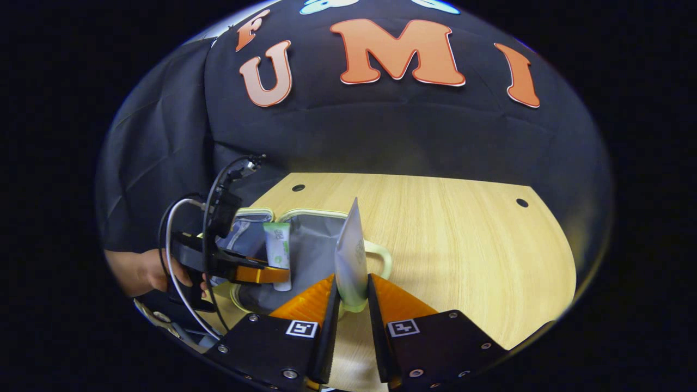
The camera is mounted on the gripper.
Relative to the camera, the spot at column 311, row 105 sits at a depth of 51.0 centimeters.
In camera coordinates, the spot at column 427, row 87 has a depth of 36.5 centimeters.
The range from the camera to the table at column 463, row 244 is 35.7 centimeters.
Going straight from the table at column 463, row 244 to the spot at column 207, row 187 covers 115.7 centimeters.
